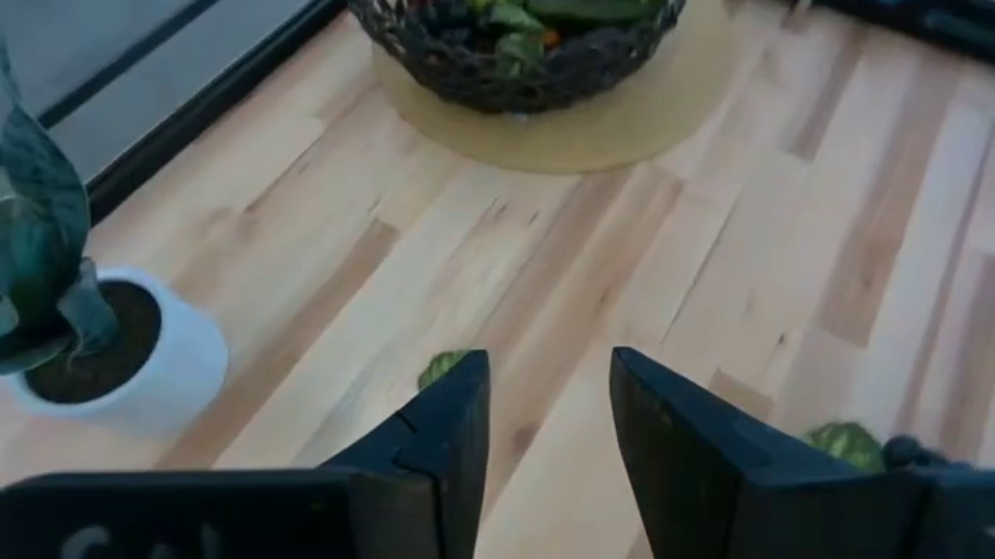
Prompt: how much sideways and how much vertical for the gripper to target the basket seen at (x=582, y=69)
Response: 5.1 cm to the right / 8.0 cm up

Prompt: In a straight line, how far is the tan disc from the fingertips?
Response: Roughly 40.4 cm

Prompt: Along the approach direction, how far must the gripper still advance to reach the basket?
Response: Roughly 32.9 cm

